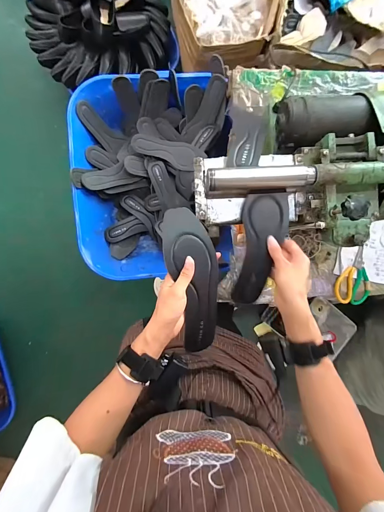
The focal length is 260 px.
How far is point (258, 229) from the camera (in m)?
0.46
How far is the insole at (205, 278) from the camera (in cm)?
41.4
